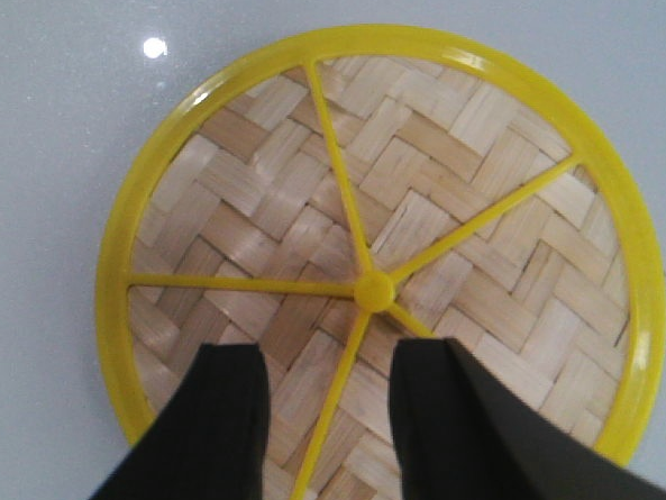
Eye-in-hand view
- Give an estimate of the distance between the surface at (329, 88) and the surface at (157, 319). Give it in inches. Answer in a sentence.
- From the surface at (329, 88) to the surface at (157, 319) it is 4.4in.
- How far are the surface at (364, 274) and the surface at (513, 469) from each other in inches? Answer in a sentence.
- The estimated distance from the surface at (513, 469) to the surface at (364, 274) is 4.7in.
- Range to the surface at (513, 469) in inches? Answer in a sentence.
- Seen from the camera, the surface at (513, 469) lies at a depth of 2.9in.
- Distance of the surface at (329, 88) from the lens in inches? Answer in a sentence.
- Measured from the camera, the surface at (329, 88) is 8.6in away.
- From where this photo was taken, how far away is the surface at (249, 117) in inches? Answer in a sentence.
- From the look of it, the surface at (249, 117) is 8.6in from the camera.
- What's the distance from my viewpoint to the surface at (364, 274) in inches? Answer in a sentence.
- From where the picture was taken, the surface at (364, 274) is about 7.6in away.
